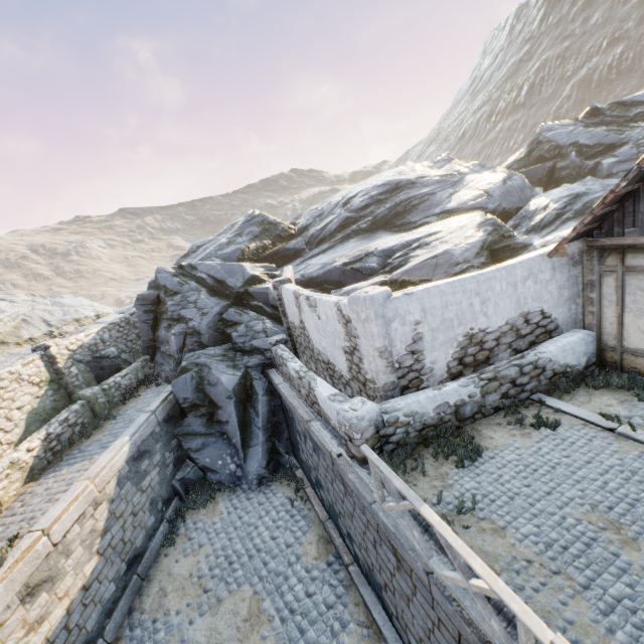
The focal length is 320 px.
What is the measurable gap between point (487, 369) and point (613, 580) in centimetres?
380

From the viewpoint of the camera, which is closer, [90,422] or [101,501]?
[101,501]

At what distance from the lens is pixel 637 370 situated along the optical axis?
21.9ft

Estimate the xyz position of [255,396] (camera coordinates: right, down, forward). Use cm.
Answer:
(-249, 279, 1200)

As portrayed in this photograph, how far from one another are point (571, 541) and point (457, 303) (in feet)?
13.6

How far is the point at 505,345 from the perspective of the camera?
23.8ft

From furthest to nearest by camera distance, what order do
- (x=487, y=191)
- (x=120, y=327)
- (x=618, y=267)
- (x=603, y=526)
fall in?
(x=487, y=191)
(x=120, y=327)
(x=618, y=267)
(x=603, y=526)

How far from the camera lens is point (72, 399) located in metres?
11.6

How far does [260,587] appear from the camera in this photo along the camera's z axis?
805 centimetres

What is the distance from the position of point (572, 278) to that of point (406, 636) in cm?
800

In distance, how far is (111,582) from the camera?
26.9 feet

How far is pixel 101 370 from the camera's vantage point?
13602 millimetres

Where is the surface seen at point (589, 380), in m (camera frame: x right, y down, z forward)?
(5.74, 1.27, 6.92)

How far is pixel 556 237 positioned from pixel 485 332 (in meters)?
9.95

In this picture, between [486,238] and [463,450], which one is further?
[486,238]

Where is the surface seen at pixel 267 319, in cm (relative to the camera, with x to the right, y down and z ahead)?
(-234, -11, 1372)

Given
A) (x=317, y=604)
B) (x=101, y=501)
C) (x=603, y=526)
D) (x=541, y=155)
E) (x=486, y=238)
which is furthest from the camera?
(x=541, y=155)

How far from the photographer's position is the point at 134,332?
53.8 ft

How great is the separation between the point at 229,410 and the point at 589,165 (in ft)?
76.6

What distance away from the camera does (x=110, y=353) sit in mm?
13922

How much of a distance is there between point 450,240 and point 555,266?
4.61 m

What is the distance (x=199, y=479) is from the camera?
39.7 ft

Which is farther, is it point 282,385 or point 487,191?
point 487,191
